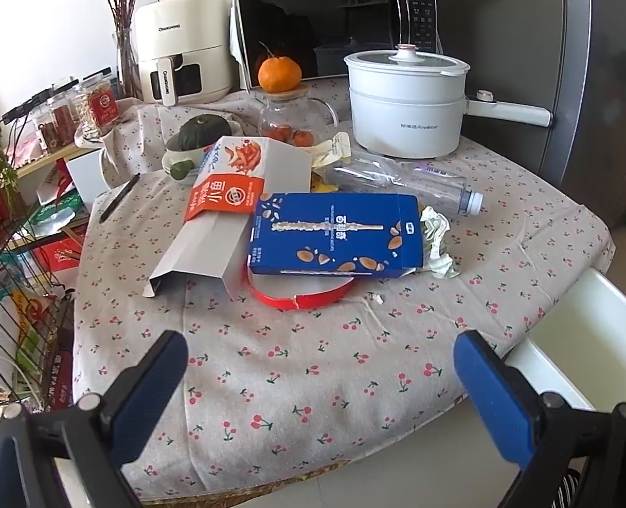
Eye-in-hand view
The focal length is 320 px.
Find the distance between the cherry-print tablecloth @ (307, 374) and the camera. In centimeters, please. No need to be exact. 26 centimeters
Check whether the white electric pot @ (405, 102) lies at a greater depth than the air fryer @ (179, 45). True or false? false
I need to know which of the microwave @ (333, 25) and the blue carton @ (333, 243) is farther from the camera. the microwave
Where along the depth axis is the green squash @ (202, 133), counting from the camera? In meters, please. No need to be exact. 0.50 meters
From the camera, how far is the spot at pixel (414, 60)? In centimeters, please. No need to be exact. 46 centimeters
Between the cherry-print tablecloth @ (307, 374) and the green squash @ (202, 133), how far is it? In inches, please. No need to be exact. 17 inches
